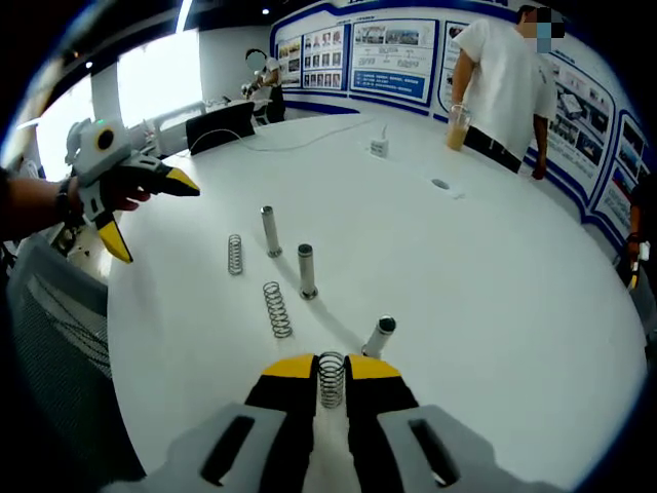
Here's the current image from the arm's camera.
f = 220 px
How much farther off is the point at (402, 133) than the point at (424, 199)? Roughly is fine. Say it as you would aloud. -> three hundred sixty-one millimetres
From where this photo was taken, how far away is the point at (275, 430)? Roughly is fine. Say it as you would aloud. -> forty-four millimetres
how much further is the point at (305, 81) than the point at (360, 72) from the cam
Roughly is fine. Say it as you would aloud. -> eight hundred nineteen millimetres
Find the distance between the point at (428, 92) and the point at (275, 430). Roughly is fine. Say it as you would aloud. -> two thousand five hundred sixteen millimetres
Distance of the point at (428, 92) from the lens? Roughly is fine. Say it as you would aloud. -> one thousand six hundred seven millimetres
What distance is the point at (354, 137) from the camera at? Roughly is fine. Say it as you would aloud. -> five hundred eighty-seven millimetres
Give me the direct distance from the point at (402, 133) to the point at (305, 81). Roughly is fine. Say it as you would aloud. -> three thousand three hundred seventy-seven millimetres
